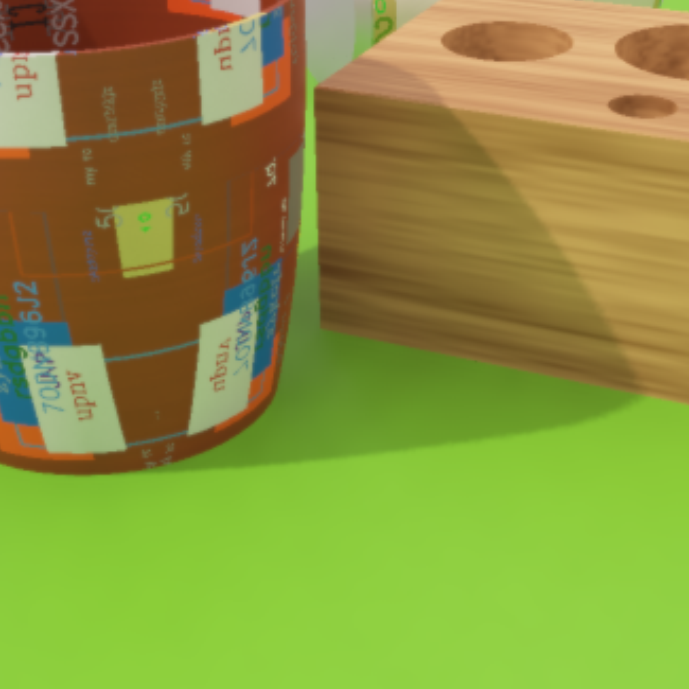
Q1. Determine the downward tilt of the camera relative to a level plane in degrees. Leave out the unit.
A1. 28

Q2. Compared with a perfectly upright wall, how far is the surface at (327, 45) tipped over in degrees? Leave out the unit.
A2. 0

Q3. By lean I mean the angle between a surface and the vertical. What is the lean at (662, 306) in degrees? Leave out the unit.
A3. 0

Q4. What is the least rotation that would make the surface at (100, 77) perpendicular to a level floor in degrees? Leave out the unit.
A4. 1

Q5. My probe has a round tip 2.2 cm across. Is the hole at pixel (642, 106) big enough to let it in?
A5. nope

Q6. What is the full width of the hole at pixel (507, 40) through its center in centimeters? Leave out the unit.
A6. 3.3

